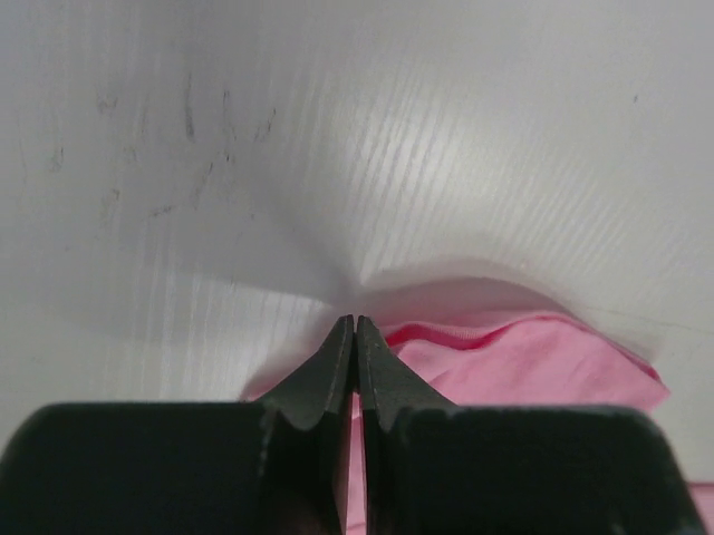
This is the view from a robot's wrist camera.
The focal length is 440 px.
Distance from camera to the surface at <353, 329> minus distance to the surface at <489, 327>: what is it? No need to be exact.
roughly -38 mm

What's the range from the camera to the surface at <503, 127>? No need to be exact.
roughly 129 mm

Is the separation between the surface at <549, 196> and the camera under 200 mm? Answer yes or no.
yes

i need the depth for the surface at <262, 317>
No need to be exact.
roughly 153 mm

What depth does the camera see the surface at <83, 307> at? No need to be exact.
roughly 141 mm

